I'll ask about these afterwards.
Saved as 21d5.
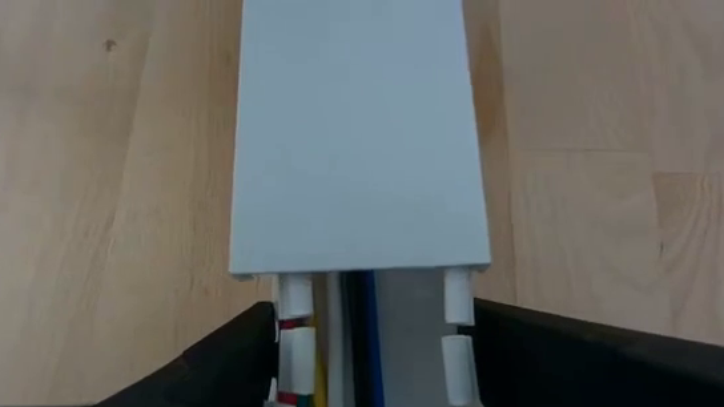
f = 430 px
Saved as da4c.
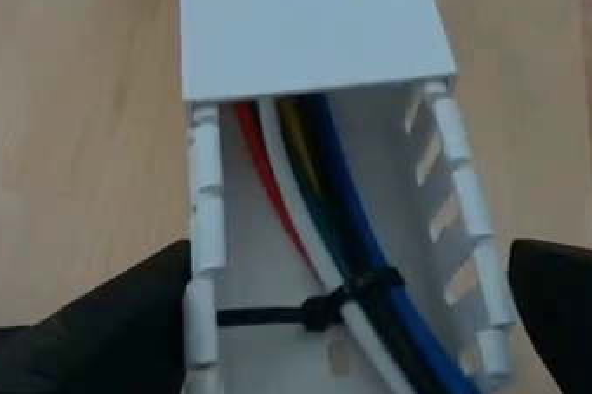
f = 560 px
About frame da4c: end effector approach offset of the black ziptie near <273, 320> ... 1.0 cm.
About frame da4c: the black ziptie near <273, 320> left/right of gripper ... Left.
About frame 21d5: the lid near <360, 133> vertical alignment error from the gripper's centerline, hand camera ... Up: 4.6 cm.
